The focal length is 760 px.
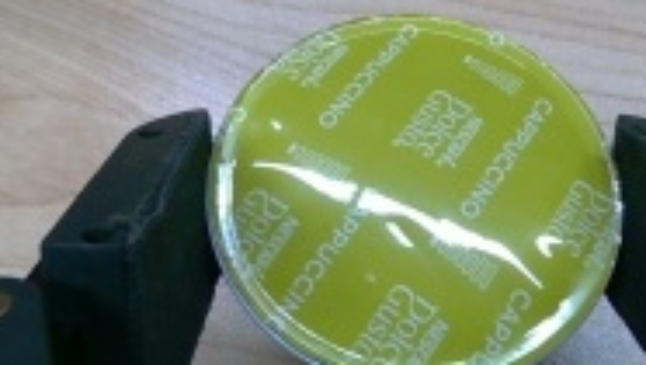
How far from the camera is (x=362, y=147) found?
8.7cm

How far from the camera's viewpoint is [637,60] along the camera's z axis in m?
0.146

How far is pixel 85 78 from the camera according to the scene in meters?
0.154

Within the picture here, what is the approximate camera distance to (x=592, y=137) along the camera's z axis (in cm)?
8.8

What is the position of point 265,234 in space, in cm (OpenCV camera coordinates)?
(-0.6, 0.6, 8.5)

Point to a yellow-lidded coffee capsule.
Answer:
(415,203)

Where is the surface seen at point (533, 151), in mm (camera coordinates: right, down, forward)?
(24, -4, 86)

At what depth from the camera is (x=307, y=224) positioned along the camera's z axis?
0.084 m

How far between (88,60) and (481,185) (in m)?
0.101

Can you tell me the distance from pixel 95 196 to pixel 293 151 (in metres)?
0.023

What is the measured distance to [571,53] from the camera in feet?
0.486

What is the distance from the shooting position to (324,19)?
156 mm

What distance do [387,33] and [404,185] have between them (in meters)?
0.021

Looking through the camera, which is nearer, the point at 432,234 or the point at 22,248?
the point at 432,234

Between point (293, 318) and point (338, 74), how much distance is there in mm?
29

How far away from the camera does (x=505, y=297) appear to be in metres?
0.080

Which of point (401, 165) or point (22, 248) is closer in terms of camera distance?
point (401, 165)
